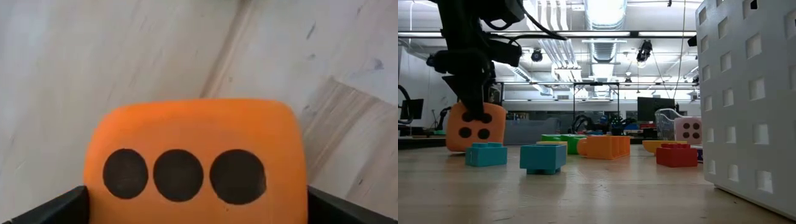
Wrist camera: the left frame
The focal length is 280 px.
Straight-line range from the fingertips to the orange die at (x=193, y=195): 0.018 m.
